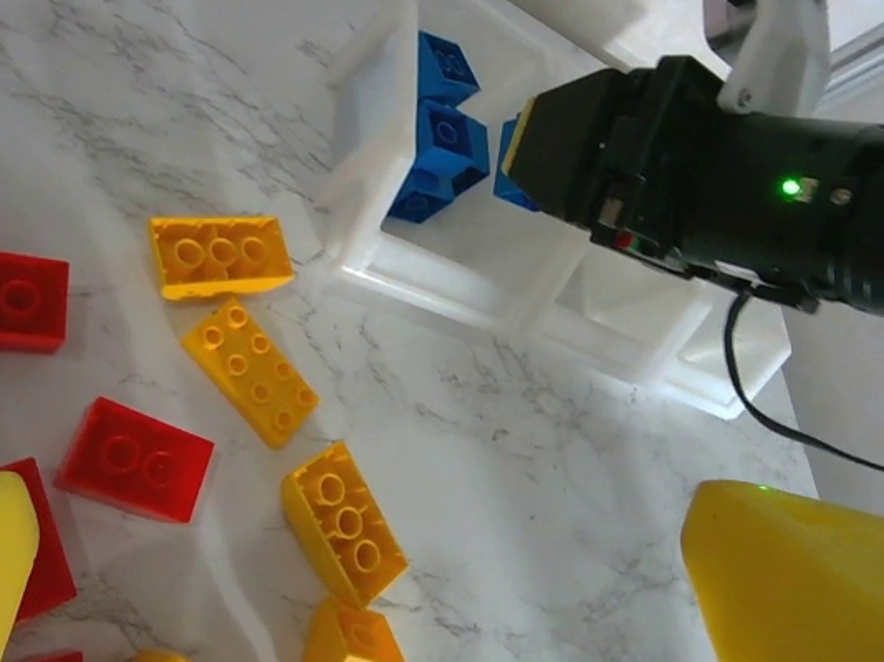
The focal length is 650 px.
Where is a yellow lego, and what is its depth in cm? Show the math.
Pixel: (230, 348)
Opposite edges: (207, 319), (298, 426)
Apparent size = sqrt((298 - 207)^2 + (426 - 319)^2) = 140 px
Real size ≈ 6.2 cm
Depth = focal length * real size / apparent size = 650 * 6.2 / 140 = 28.8 cm
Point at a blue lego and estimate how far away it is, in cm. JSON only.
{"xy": [447, 80], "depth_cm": 34.9}
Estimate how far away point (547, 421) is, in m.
0.405
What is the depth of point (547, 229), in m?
0.348
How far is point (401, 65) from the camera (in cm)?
31.1
